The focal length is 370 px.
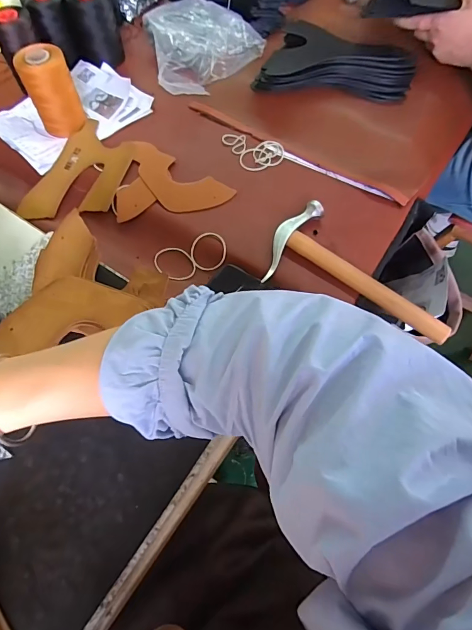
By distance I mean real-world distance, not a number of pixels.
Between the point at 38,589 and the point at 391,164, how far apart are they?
63.0 centimetres

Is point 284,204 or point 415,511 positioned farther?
point 284,204

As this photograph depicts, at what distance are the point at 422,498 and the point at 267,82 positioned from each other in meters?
0.595

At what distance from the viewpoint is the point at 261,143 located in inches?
22.50

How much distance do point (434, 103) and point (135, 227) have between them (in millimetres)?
477

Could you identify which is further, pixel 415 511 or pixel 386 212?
pixel 386 212

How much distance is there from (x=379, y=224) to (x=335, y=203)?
66mm

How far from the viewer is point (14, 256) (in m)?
0.453

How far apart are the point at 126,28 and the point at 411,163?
591 mm

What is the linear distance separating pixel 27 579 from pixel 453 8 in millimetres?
822

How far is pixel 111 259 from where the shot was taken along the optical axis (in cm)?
52.5

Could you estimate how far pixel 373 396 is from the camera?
17.5 centimetres

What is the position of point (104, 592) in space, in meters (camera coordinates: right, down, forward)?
(-0.101, 0.213, 0.288)

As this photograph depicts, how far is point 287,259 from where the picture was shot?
1.589 ft

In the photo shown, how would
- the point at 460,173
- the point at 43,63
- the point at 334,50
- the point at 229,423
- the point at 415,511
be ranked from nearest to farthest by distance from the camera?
the point at 415,511
the point at 229,423
the point at 43,63
the point at 334,50
the point at 460,173

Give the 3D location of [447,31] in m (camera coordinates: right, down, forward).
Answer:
(0.302, -0.406, 0.536)

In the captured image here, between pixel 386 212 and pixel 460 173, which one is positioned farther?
pixel 460 173

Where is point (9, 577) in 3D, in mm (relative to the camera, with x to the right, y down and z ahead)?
(-175, 203, 289)

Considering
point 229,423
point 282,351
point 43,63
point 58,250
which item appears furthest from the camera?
point 43,63

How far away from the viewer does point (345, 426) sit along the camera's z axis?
17.1cm

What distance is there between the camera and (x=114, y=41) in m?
0.632

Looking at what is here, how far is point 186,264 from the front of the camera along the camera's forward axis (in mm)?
517

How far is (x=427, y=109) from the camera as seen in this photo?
0.551m
